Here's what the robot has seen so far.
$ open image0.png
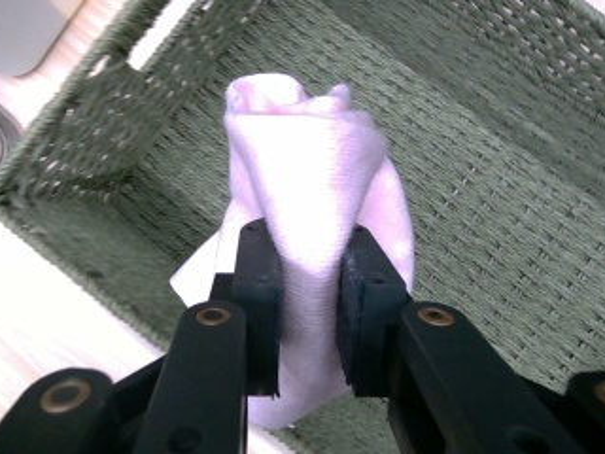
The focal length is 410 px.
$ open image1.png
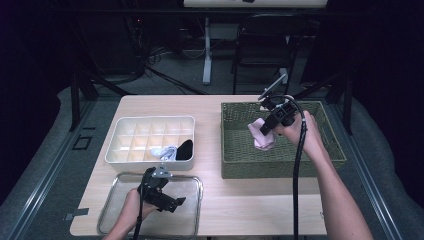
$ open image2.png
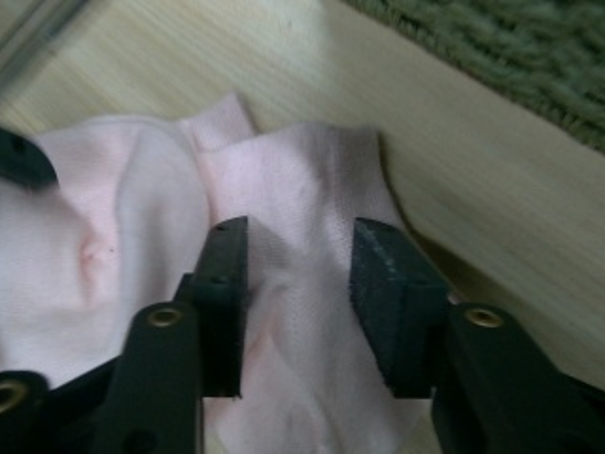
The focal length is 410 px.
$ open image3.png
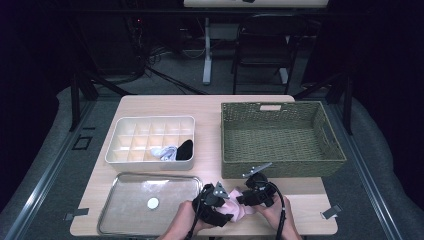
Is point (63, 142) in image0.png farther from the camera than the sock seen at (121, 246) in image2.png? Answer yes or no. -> Yes
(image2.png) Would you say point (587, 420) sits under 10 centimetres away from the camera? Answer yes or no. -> Yes
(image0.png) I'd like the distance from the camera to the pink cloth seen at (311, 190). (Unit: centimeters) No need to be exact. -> 9 centimetres
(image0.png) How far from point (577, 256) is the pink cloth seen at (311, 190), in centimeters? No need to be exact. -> 27 centimetres
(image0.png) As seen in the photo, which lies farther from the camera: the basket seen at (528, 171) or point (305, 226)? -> The basket seen at (528, 171)
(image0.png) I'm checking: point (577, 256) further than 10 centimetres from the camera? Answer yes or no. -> Yes
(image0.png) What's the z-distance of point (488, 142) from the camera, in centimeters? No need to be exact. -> 29 centimetres
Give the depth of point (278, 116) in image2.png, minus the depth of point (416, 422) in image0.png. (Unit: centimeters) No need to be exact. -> 6 centimetres
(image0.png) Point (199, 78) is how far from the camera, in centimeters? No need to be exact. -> 27 centimetres
